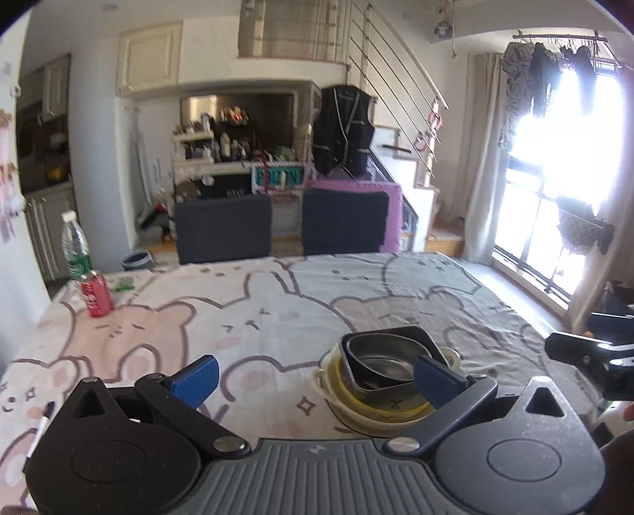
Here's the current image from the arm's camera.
The distance from the camera to the surface at (x=504, y=249) is 2.7 m.
Relative to the camera, the surface at (x=478, y=307) sits at a depth of 0.7 m.
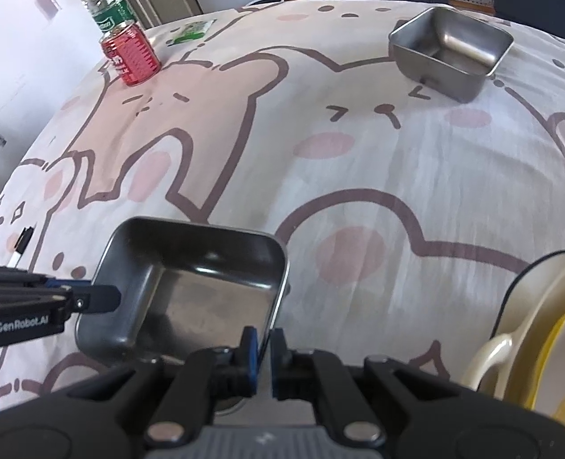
The distance from the camera to the surface at (x=190, y=316) is 0.2 m.
Relative to the camera, the surface at (x=45, y=366) sits at a depth of 0.2 m.
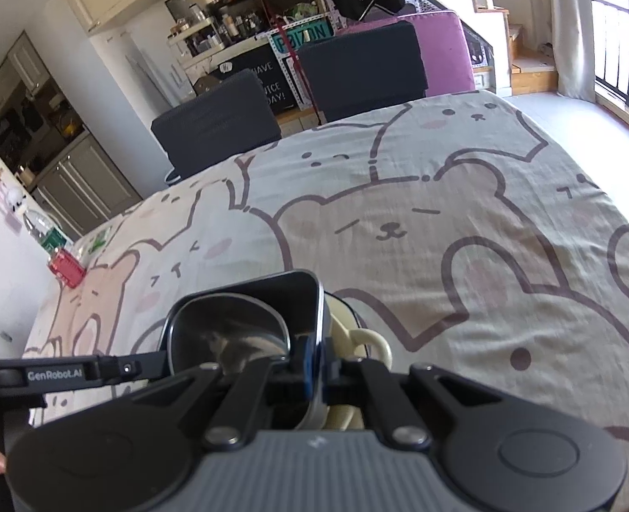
The distance from the camera to the surface at (x=313, y=137) is 0.6 m.
Relative to the camera, the surface at (x=361, y=161) sits at a depth of 0.5 m.
